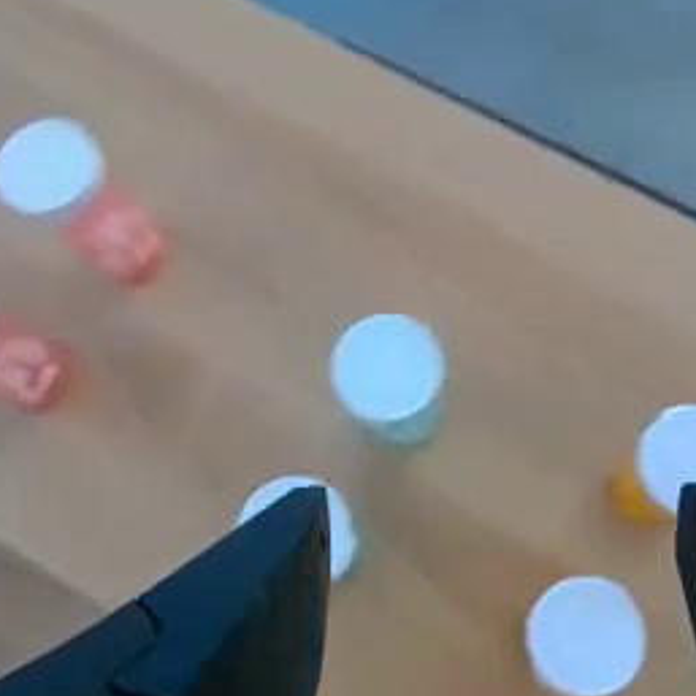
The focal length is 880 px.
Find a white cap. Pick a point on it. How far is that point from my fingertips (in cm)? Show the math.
Where the fingertips would meet: at (518, 520), depth ~ 10.9 cm
White cap: at (583, 624), depth ~ 19.8 cm
Ahead = object depth - fingertip depth = 19.8 - 10.9 = 8.9 cm
Right of the fingertips ~ 2.3 cm
Down from the fingertips ~ 3.9 cm
Straight-line distance = sqrt(ahead**2 + right**2 + down**2) = sqrt(8.9**2 + 2.3**2 + 3.9**2) = 10.0 cm
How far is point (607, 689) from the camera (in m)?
0.193
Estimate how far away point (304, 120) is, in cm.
29.2
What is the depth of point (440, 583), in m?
0.259
